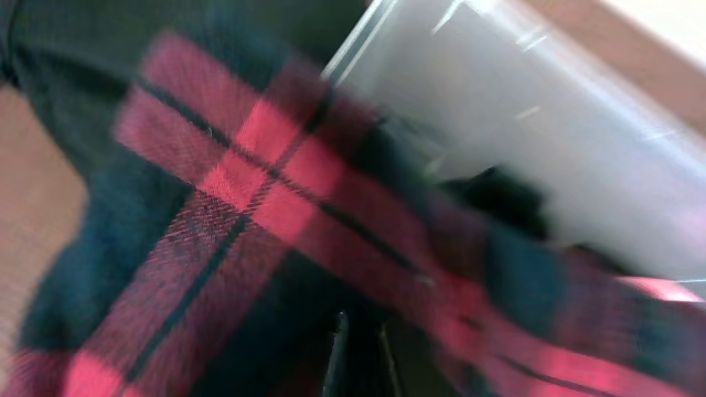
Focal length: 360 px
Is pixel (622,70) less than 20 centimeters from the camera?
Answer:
no
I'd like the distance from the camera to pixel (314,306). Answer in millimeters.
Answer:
About 100 millimeters.
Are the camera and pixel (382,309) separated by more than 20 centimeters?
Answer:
no
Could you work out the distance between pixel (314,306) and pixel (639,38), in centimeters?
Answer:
Around 43.9 centimeters.
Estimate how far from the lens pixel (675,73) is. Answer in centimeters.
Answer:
About 36.1 centimeters.
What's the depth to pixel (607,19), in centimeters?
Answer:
35.2 centimeters, roughly.
